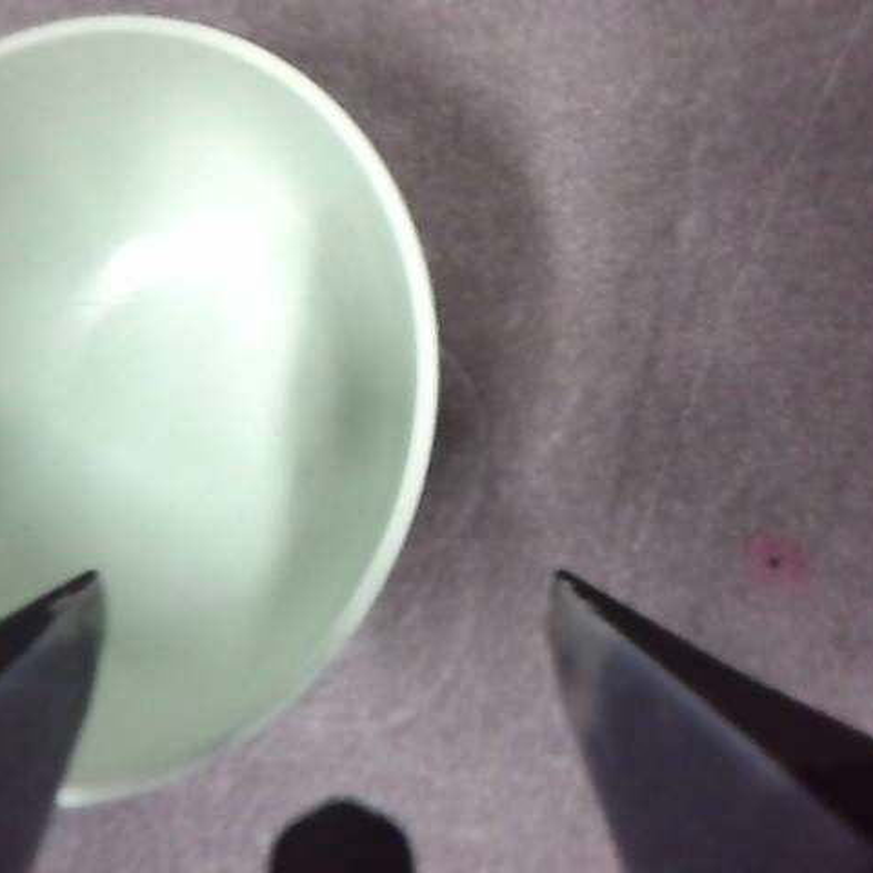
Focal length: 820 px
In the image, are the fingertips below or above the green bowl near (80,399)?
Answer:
below
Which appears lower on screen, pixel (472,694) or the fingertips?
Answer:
pixel (472,694)
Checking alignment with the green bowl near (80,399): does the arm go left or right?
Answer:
left
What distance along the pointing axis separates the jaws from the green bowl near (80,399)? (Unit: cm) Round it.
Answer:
8
